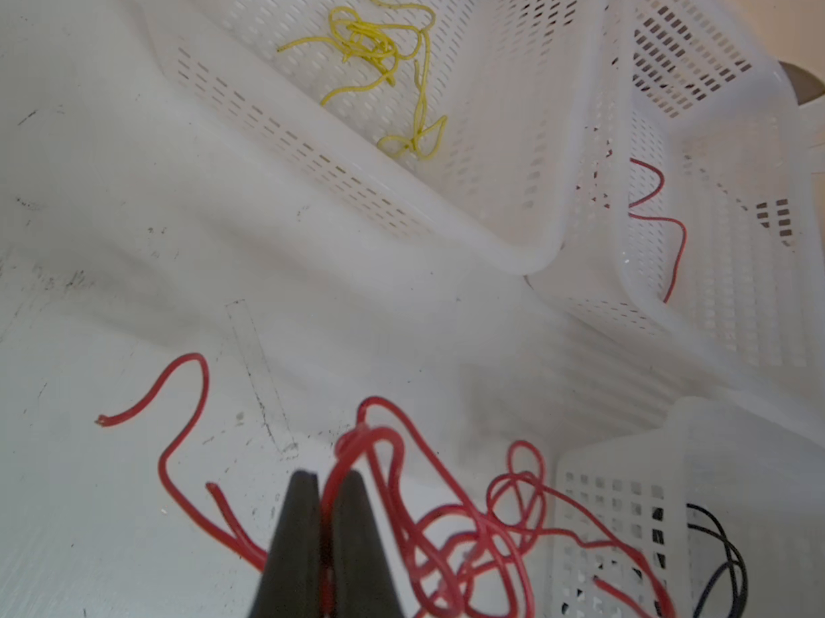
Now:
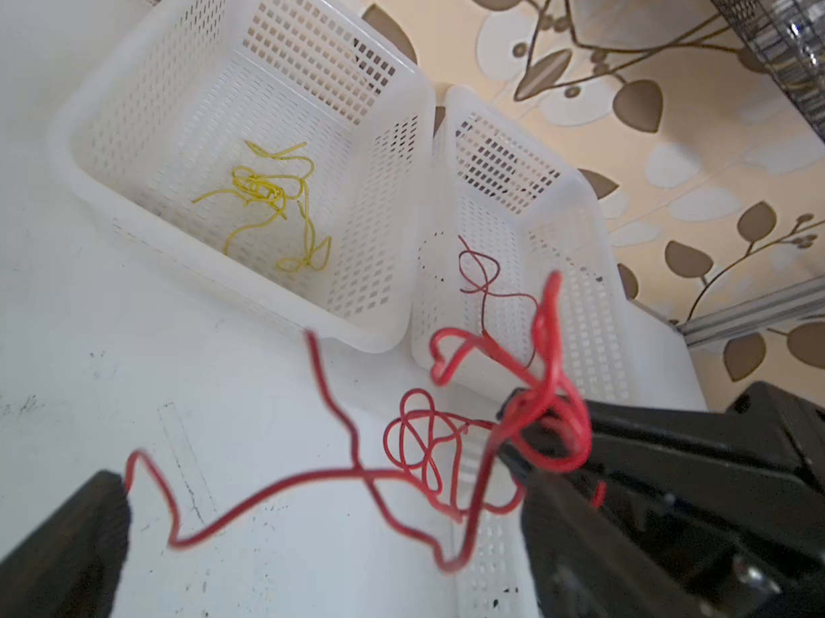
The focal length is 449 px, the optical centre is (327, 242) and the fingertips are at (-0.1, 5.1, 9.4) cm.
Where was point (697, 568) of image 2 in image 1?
out of view
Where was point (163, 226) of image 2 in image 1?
[252, 62]
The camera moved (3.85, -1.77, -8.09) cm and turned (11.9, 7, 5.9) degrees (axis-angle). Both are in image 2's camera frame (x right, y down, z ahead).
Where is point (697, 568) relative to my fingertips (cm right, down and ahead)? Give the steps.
Same point in image 1: out of view, so can't triangulate
Depth ~ 13.2 cm
Right of the camera ~ 10.9 cm
Down from the camera ~ 9.0 cm
Offset = (right, down, depth) - fingertips = (10.9, 9.0, 13.2) - (-0.1, 5.1, 9.4) = (11.0, 3.9, 3.8) cm
Between the fingers? no
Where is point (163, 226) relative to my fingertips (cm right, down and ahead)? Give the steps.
Same point in image 1: (252, 62)
Lens distortion: small, but non-square pixels can throw off triangulation
Depth ~ 26.5 cm
Right of the camera = (x - centre x) * depth / focal length = (163 - 327) * 26.5 / 449 = -9.7 cm
Down from the camera = (y - centre y) * depth / focal length = (226 - 242) * 26.5 / 449 = -0.9 cm
Offset = (right, down, depth) - fingertips = (-9.7, -0.9, 26.5) - (-0.1, 5.1, 9.4) = (-9.6, -6.0, 17.1) cm
Between the fingers? no
